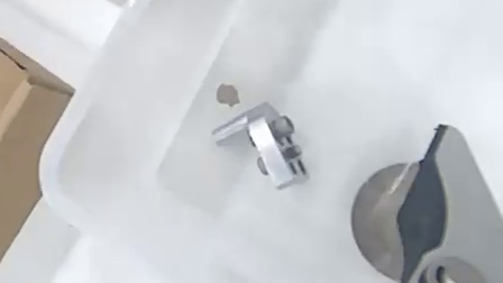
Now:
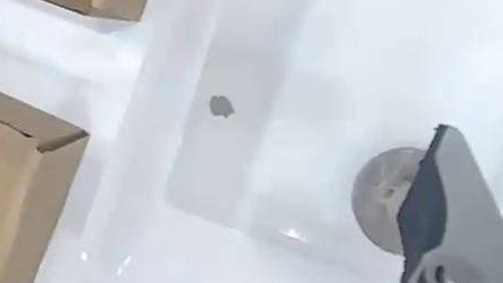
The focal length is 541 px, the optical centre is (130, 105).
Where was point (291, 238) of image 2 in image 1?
[281, 248]
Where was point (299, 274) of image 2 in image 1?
out of view
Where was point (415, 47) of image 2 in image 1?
[442, 62]
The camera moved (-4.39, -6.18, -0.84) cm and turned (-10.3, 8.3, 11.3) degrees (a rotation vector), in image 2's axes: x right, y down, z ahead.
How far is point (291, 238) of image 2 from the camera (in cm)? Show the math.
In image 1: (281, 248)
Lens distortion: small
With the camera's turn undone = (281, 248) rotated by (10.3, -8.3, -11.3) degrees = (211, 123)
Disparity in y = 123 - 238 = -115 px
Pixels from centre = 123 - 105 = 18 px
Depth = (focal length * move down - pixels from centre * move ahead) / disparity = (541 * (-6.18) - 18 * (-0.84)) / (-115) = (-3343.38 - (-15.12)) / (-115) = -3328.26 / (-115) = 28.9 cm
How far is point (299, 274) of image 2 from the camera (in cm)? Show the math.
In image 1: out of view, so can't triangulate
Depth ~ 28.7 cm
